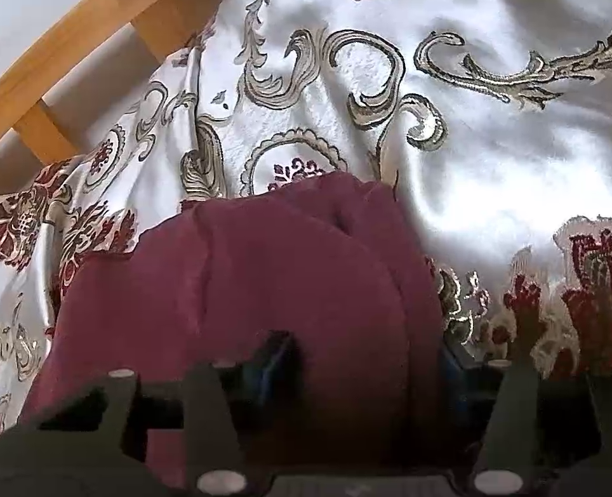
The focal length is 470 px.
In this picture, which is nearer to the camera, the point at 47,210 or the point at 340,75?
the point at 340,75

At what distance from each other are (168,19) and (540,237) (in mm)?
445

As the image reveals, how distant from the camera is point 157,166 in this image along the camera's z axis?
0.309 m

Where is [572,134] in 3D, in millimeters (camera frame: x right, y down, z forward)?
(88, -38, 135)

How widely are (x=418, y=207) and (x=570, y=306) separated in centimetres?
7.0

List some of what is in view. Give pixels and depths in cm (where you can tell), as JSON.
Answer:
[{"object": "garment", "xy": [261, 275]}, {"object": "wooden bed rail", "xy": [39, 47], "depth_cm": 41.9}]

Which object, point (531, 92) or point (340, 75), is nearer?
point (531, 92)

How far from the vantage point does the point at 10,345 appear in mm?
366

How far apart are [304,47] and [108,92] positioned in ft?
1.031

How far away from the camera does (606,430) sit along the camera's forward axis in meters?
0.061

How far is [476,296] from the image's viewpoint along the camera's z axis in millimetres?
133

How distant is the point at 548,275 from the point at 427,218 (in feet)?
0.171

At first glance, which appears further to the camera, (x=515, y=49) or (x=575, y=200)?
(x=515, y=49)

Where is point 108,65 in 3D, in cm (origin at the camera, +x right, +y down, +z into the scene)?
(-22.3, -19.9, 46.2)

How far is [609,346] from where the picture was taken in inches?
3.69

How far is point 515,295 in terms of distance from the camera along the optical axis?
0.124 meters

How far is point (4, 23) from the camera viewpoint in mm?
444

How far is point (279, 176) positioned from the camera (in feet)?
0.840
